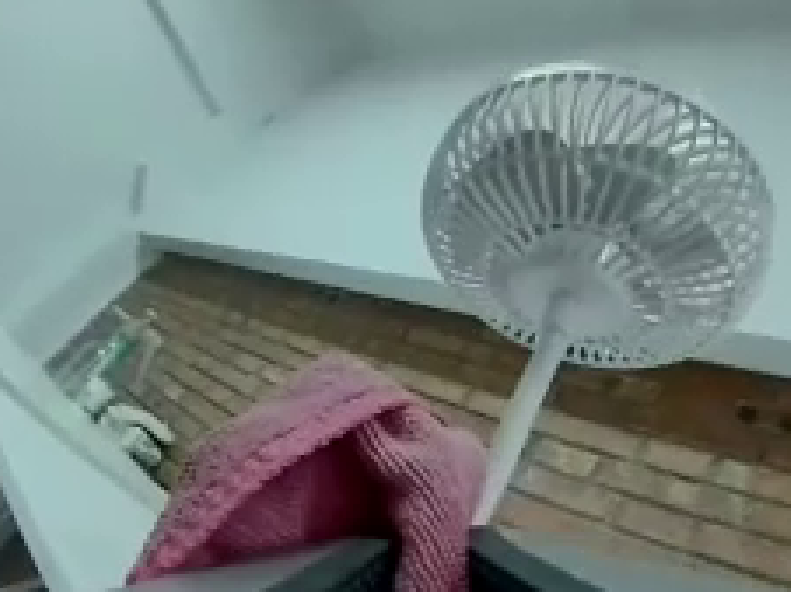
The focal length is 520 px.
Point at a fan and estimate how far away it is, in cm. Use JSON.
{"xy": [600, 218], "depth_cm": 17.4}
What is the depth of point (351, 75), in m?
2.836
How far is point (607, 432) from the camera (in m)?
0.862
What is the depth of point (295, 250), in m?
1.464
